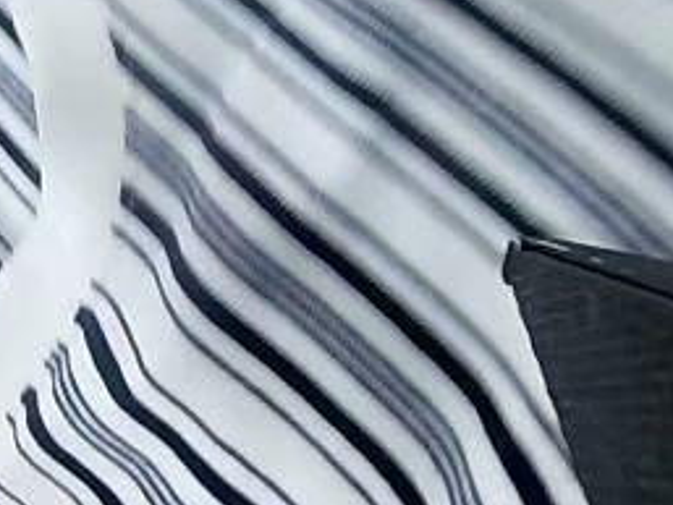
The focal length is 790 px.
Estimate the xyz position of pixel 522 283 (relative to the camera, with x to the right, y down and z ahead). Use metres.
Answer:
(0.021, 0.003, 0.100)

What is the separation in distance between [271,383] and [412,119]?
2.13 inches

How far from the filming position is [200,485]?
155 millimetres

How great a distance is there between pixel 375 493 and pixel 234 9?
0.091 m

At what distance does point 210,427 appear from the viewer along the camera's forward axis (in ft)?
0.502

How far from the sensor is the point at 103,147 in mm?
153

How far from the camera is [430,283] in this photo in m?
0.142

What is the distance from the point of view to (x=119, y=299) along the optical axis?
155 mm

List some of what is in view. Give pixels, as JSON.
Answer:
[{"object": "collar", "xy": [48, 108]}]

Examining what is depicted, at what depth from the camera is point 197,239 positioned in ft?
0.495

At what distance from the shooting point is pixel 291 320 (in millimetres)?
148

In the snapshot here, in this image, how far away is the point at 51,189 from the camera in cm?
15.6

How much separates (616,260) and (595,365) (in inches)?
0.42

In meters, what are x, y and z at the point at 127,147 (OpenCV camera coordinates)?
(-0.041, -0.021, 0.152)

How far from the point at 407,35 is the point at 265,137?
0.030 metres
